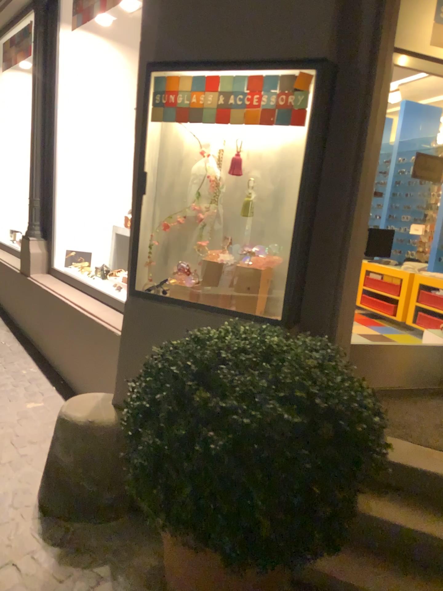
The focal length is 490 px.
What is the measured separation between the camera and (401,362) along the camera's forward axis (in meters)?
3.25

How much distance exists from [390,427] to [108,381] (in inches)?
63.0

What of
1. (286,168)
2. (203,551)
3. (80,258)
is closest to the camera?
(203,551)

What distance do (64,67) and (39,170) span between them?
820mm

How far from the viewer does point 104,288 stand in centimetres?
339

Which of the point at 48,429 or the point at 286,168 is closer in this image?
the point at 286,168

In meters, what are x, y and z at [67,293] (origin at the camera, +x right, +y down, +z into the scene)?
(-1.07, 0.03, 3.38)

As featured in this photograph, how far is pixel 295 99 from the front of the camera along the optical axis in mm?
1742

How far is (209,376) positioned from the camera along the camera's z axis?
4.35 feet

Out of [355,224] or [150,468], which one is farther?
[355,224]

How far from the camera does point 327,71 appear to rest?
1.78 metres

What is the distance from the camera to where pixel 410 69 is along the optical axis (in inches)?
113

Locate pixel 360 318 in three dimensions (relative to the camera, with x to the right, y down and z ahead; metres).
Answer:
(0.99, 0.21, 3.45)

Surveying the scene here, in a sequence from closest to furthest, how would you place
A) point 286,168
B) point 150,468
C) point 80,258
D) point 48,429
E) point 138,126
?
1. point 150,468
2. point 286,168
3. point 138,126
4. point 48,429
5. point 80,258

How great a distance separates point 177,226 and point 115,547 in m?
1.34

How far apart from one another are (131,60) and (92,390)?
9.06ft

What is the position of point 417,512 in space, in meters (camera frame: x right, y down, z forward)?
(0.84, 0.95, 2.07)

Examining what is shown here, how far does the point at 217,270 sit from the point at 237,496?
3.54ft

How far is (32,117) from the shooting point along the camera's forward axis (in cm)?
396

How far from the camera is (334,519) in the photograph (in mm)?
1326

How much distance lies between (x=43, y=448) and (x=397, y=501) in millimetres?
1716

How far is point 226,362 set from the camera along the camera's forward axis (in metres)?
1.37

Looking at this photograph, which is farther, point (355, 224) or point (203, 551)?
point (355, 224)
